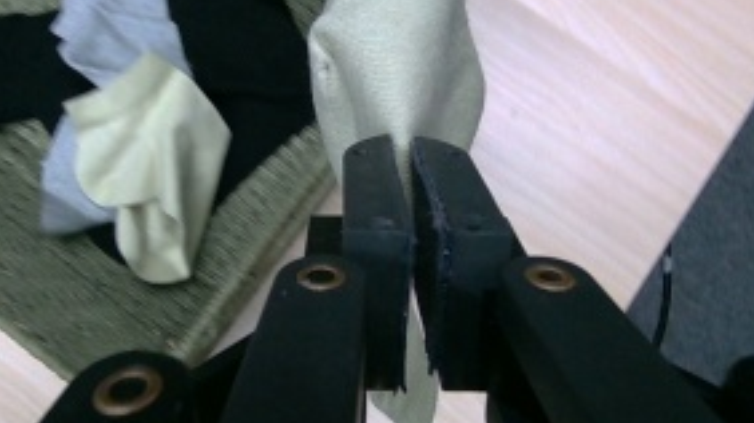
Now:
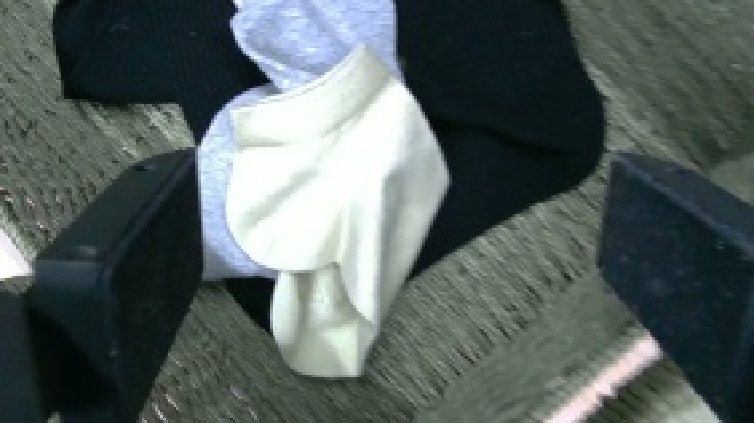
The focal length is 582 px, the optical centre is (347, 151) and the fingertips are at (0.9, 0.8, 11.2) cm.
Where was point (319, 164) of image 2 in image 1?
[133, 131]
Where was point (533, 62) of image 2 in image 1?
[272, 46]
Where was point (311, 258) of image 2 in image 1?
[137, 192]
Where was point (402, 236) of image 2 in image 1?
[200, 171]
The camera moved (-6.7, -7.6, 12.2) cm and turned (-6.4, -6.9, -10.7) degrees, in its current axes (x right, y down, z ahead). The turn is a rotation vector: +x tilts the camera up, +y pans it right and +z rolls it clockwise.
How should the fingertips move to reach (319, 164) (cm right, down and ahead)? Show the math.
In image 1: (133, 131)
Lens distortion: small
Without the rotation = (133, 131) rotated by (6.4, 6.9, 10.7) degrees = (220, 35)
Parallax in y = 35 - 164 = -129 px
Pixels from centre = 35 - 151 = -116 px
Depth = (focal length × move down - pixels from centre × move ahead) / parallax = (582 × (-7.6) - (-116) × 12.2) / (-129) = (-4423.2 - (-1415.2)) / (-129) = -3008 / (-129) = 23.3 cm
Right of the camera = (x - centre x) × depth / focal length = (319 - 347) × 23.3 / 582 = -1.1 cm
Down from the camera = (y - centre y) × depth / focal length = (164 - 151) × 23.3 / 582 = 0.5 cm
From the fingertips = (right, down, depth) - fingertips = (-1.1, 0.5, 23.3) - (0.9, 0.8, 11.2) = (-2.0, -0.3, 12.1) cm
Between the fingers? no
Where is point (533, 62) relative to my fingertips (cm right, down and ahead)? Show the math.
In image 1: (272, 46)
Lens distortion: small
Without the rotation = (272, 46) rotated by (6.4, 6.9, 10.7) degrees = (368, -28)
Parallax in x = 368 - 533 = -165 px
Pixels from centre = 368 - 347 = 21 px
Depth = (focal length × move right - pixels from centre × move ahead) / parallax = (582 × (-6.7) - 21 × 12.2) / (-165) = (-3899.4 - 256.2) / (-165) = -4155.6 / (-165) = 25.2 cm
Right of the camera = (x - centre x) × depth / focal length = (533 - 347) × 25.2 / 582 = 8.1 cm
Down from the camera = (y - centre y) × depth / focal length = (62 - 151) × 25.2 / 582 = -3.9 cm
From the fingertips = (right, down, depth) - fingertips = (8.1, -3.9, 25.2) - (0.9, 0.8, 11.2) = (7.2, -4.7, 14.0) cm
Between the fingers? no
